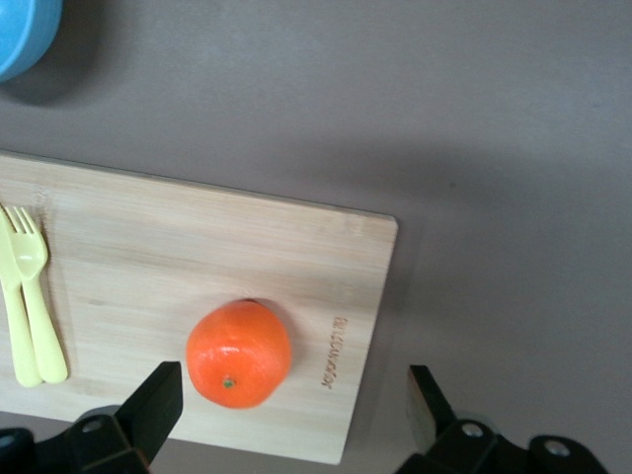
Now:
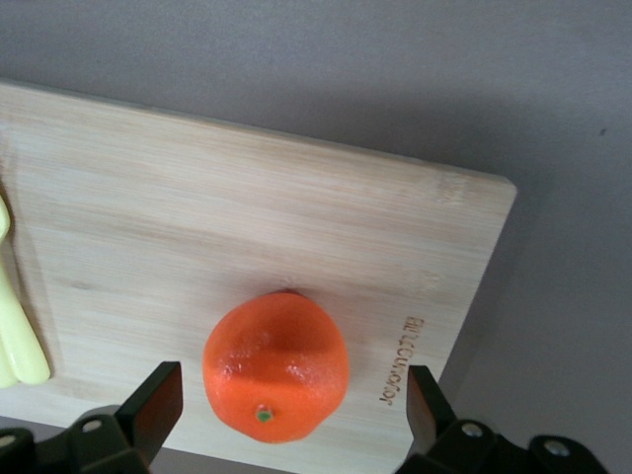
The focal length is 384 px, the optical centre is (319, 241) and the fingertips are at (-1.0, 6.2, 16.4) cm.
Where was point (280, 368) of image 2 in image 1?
[240, 349]
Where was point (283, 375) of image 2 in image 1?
[242, 355]
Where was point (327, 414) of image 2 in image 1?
[276, 384]
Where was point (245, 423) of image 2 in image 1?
[214, 390]
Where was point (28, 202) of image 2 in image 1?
[61, 242]
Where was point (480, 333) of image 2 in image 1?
[392, 329]
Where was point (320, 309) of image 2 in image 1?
[271, 312]
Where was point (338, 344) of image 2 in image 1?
[282, 334]
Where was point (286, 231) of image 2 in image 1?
[245, 257]
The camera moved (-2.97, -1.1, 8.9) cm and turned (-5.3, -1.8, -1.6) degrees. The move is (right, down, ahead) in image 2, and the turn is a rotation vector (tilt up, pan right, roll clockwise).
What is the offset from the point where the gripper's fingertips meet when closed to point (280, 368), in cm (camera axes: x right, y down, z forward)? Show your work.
Match in image 1: (240, 349)
Lens distortion: small
With the camera's turn undone = (240, 349) rotated by (5.3, 1.8, 1.6) degrees = (252, 309)
Disparity in y = 309 − 368 = -59 px
Pixels from centre = 309 − 241 = 68 px
Depth = (focal length × move down − pixels from centre × move ahead) ÷ disparity = (384 × (-1.1) − 68 × 8.9) ÷ (-59) = (-422.4 − 605.2) ÷ (-59) = -1027.6 ÷ (-59) = 17.4 cm
Right of the camera = (x − centre x) × depth ÷ focal length = (280 − 319) × 17.4 ÷ 384 = -1.8 cm
Down from the camera = (y − centre y) × depth ÷ focal length = (368 − 241) × 17.4 ÷ 384 = 5.8 cm
Offset = (right, down, depth) − fingertips = (-1.8, 5.8, 17.4) − (-1.0, 6.2, 16.4) = (-0.8, -0.4, 1.0) cm
Between the fingers? maybe
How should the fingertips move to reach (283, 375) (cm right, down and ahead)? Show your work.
Match in image 1: (242, 355)
Lens distortion: small
With the camera's turn undone = (242, 355) rotated by (5.3, 1.8, 1.6) degrees = (253, 315)
Disparity in y = 315 − 375 = -60 px
Pixels from centre = 315 − 241 = 74 px
Depth = (focal length × move down − pixels from centre × move ahead) ÷ disparity = (384 × (-1.1) − 74 × 8.9) ÷ (-60) = (-422.4 − 658.6) ÷ (-60) = -1081 ÷ (-60) = 18.0 cm
Right of the camera = (x − centre x) × depth ÷ focal length = (283 − 319) × 18.0 ÷ 384 = -1.7 cm
Down from the camera = (y − centre y) × depth ÷ focal length = (375 − 241) × 18.0 ÷ 384 = 6.3 cm
Offset = (right, down, depth) − fingertips = (-1.7, 6.3, 18.0) − (-1.0, 6.2, 16.4) = (-0.7, 0.1, 1.6) cm
Between the fingers? no
